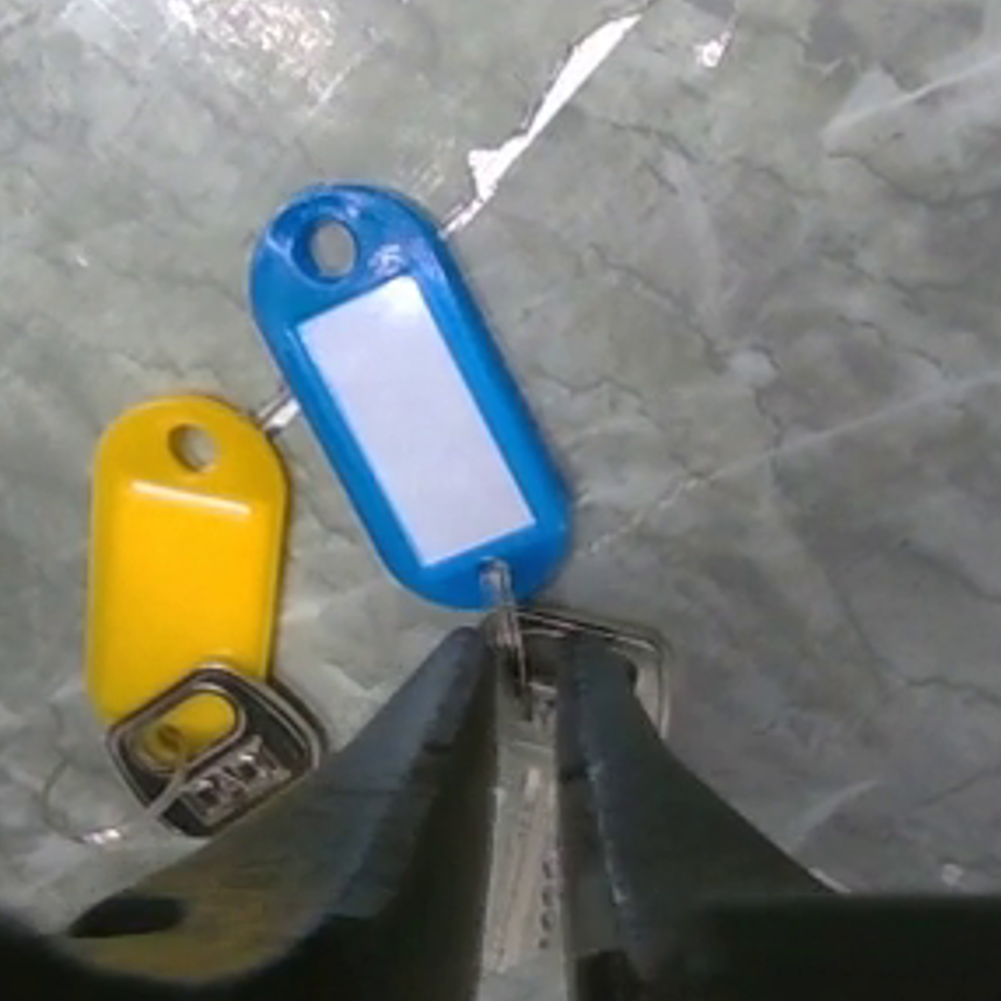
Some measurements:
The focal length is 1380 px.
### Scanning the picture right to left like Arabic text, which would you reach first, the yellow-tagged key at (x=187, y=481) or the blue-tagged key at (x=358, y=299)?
the blue-tagged key

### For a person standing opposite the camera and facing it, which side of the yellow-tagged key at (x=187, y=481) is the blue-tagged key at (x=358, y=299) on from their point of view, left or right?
left

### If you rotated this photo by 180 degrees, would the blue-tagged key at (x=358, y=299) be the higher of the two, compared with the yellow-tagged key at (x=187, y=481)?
no

